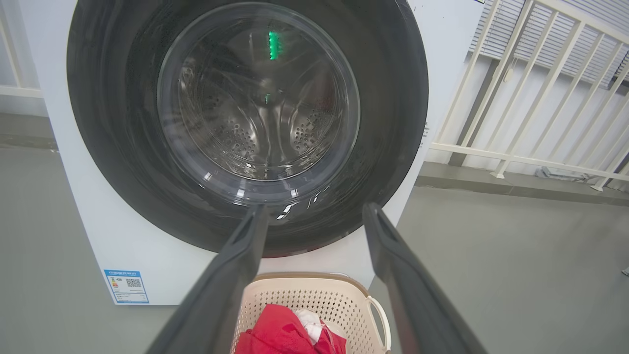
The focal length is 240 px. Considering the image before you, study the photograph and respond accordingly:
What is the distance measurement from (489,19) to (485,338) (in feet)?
4.318

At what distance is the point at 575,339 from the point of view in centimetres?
71.7

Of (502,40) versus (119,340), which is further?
(502,40)

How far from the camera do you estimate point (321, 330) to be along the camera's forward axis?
0.450 m

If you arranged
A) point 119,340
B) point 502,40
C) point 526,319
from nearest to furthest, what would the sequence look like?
point 119,340 < point 526,319 < point 502,40

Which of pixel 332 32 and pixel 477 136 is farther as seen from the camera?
pixel 477 136

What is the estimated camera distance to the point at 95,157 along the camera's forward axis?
313 mm

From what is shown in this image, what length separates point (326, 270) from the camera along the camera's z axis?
52.6 centimetres

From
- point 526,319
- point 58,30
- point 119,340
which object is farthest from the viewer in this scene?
point 526,319

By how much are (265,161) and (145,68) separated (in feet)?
0.715

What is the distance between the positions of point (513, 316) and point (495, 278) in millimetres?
171

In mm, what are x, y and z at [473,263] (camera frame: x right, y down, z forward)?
(633, 300, 944)

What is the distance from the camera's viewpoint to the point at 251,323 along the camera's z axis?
0.520m

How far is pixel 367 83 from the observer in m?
0.349

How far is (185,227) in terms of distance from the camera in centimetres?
39.7

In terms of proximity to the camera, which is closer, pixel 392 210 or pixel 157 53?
pixel 157 53

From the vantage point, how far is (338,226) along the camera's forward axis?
44.1cm

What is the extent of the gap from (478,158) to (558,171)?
59.1 cm

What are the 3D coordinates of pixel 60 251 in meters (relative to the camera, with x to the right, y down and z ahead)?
(-0.621, 0.152, 0.548)

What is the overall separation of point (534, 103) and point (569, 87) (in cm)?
19.3

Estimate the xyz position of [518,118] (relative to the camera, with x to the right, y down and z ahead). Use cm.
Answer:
(115.3, -40.4, 132.0)

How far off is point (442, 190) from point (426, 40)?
1326 mm

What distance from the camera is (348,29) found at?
30.4cm
